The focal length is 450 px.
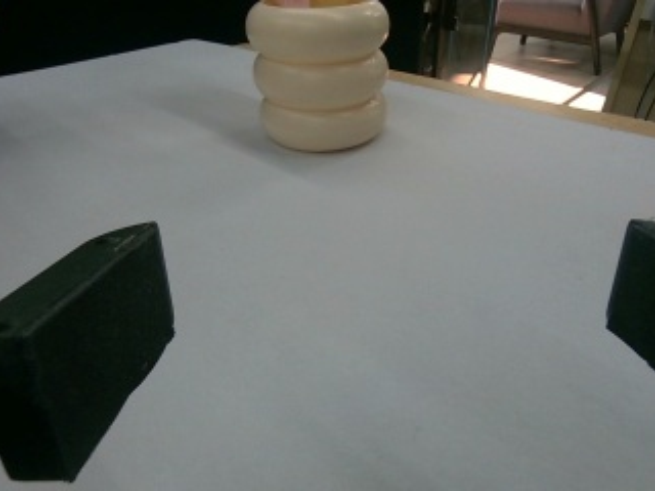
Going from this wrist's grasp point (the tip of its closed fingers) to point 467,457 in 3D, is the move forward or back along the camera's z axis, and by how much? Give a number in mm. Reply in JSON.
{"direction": "forward", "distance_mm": 32}

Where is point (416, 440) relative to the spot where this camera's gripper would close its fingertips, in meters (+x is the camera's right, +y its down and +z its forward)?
(0.014, 0.060, 0.038)

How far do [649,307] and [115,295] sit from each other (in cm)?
9.1

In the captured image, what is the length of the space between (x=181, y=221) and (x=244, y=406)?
139 millimetres

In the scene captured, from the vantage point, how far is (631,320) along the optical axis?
79mm

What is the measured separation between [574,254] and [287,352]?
0.156 meters

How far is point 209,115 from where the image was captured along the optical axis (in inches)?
16.50

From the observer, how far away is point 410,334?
0.619ft

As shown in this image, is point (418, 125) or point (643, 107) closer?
point (418, 125)

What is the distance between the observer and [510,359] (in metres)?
0.174

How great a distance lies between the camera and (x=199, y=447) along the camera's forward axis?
0.154 meters

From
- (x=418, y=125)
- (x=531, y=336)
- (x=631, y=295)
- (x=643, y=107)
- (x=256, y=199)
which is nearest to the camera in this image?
(x=631, y=295)

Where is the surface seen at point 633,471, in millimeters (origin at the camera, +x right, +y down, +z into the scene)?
(98, 72, 135)

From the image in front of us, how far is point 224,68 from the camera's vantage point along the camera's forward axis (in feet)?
1.813

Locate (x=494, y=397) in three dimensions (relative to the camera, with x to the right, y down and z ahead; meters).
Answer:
(0.062, 0.057, 0.161)

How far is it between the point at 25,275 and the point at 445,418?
0.711ft

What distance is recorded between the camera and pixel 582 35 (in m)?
2.835

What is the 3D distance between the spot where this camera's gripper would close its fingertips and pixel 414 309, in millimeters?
95

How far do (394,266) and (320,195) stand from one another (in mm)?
85

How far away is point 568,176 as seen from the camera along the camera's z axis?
0.293 metres

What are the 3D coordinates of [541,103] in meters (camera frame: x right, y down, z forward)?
(0.233, -0.155, 0.468)

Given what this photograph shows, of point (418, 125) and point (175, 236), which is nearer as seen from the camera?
point (175, 236)

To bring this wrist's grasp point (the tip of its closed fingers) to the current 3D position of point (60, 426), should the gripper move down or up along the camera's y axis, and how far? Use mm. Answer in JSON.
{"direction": "down", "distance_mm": 17}

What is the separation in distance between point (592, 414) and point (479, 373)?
1.60 inches

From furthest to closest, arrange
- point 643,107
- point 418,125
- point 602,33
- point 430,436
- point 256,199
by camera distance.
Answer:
point 602,33 → point 643,107 → point 418,125 → point 256,199 → point 430,436

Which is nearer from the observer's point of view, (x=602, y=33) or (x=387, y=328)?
(x=387, y=328)

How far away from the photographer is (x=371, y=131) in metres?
0.341
